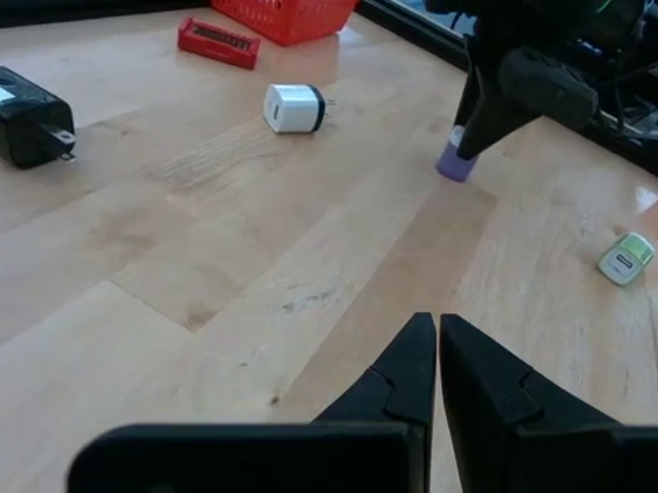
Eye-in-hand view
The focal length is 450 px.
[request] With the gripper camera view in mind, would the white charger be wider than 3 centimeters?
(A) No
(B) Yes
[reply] (B) Yes
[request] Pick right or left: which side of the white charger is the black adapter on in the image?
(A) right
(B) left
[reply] (B) left
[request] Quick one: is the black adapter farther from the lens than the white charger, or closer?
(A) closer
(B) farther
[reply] (A) closer
